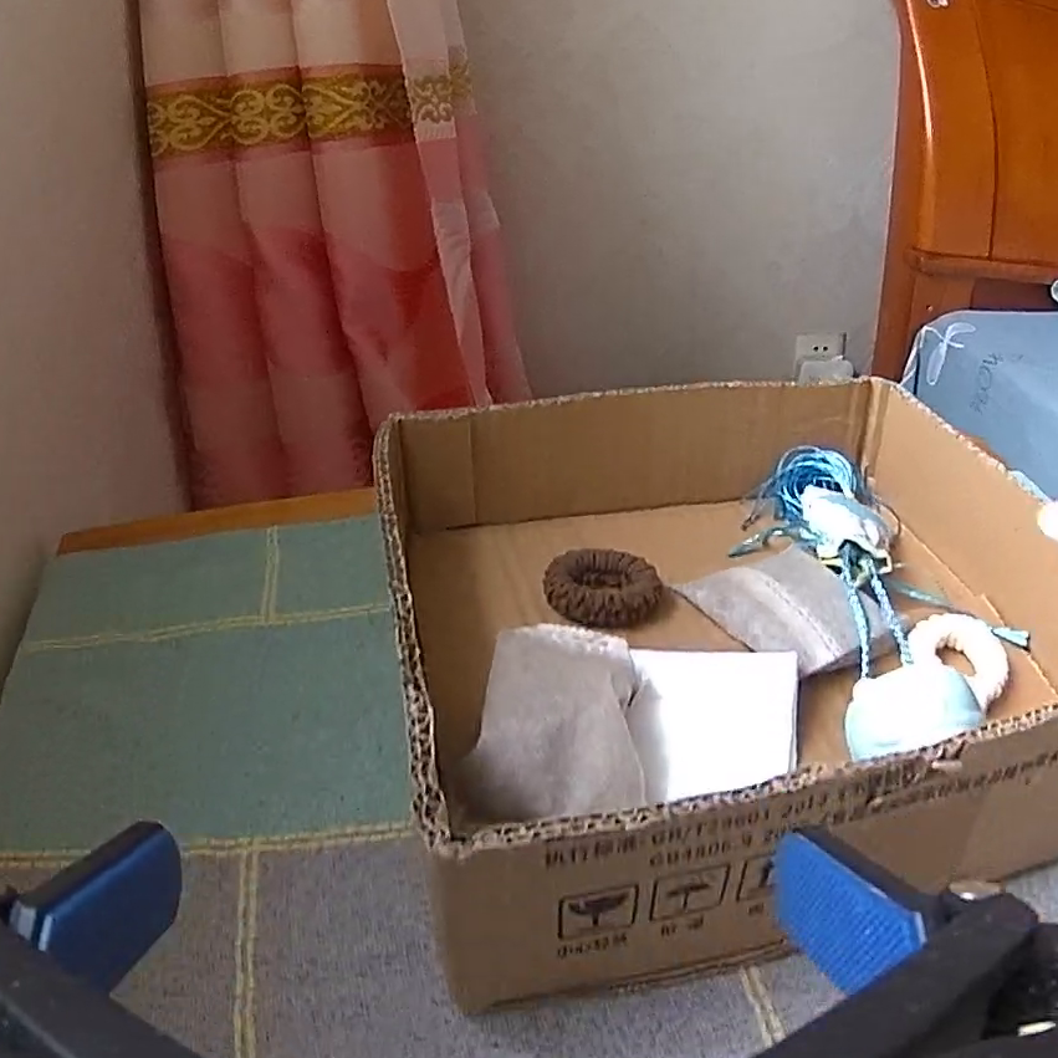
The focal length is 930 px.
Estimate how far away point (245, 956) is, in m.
0.26
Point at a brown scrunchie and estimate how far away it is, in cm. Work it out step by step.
Position in the image: (609, 589)
Endpoints: (543, 586), (665, 591)
Size in the image = sqrt((665 - 543)**2 + (591 - 586)**2) = 122 px
Actual size ~ 4.7 cm
Depth = focal length * actual size / size in the image = 930 * 4.7 / 122 = 35.8 cm
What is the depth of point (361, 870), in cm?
28.6
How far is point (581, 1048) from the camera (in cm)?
23.2
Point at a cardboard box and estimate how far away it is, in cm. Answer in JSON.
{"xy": [485, 494], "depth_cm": 41.9}
